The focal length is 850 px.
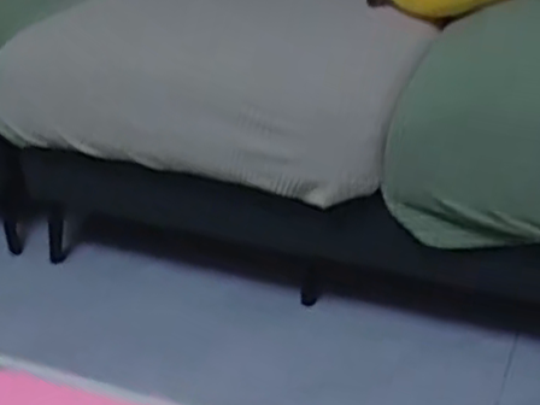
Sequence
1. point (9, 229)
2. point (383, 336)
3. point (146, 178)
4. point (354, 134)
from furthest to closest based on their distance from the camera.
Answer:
point (9, 229) → point (383, 336) → point (146, 178) → point (354, 134)

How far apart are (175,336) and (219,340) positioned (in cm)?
8.6

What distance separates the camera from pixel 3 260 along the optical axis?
1.618 m

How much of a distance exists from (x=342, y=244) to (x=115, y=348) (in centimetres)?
53.6

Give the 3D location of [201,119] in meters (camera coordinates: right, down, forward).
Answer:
(-0.093, -0.112, 1.146)

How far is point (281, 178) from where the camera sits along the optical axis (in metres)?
1.186

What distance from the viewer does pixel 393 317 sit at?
140.4cm

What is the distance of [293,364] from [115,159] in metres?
0.487

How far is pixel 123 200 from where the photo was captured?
4.493ft

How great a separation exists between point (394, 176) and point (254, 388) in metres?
0.526

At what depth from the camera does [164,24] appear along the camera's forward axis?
1263mm

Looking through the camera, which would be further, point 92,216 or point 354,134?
point 92,216

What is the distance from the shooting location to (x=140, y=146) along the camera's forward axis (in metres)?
1.239

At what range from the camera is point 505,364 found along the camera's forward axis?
140.4cm

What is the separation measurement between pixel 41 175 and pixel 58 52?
28.6 centimetres

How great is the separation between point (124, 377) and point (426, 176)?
70.3cm

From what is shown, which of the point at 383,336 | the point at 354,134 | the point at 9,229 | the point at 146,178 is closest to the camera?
the point at 354,134

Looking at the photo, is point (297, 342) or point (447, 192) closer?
point (447, 192)

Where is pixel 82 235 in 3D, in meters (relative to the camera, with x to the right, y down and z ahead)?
(-0.346, 0.061, 1.545)

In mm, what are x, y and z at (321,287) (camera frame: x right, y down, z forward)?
(84, 140, 1403)

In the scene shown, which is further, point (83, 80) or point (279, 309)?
point (279, 309)

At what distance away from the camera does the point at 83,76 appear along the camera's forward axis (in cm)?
118.6

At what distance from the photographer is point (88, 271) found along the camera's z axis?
1.554 meters
